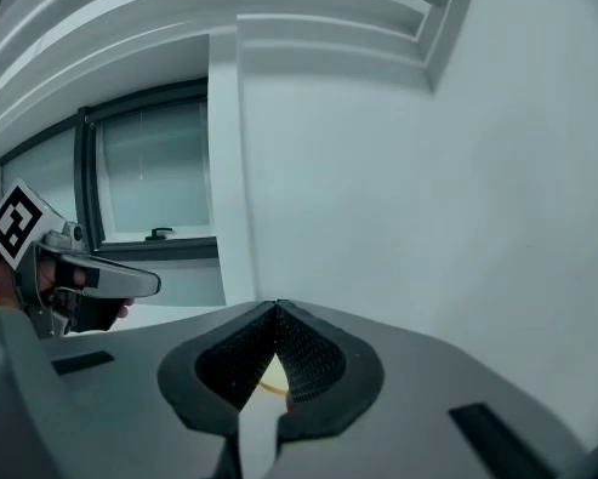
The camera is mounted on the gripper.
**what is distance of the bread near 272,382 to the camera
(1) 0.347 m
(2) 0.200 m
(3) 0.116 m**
1

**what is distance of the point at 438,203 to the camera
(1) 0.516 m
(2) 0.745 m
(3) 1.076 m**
2

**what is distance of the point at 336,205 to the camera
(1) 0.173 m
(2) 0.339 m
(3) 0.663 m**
3

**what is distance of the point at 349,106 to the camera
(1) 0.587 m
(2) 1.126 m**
1

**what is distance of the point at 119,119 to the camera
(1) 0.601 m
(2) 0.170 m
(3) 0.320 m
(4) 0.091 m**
1

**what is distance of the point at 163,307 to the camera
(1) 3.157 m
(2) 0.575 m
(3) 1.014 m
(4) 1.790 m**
2

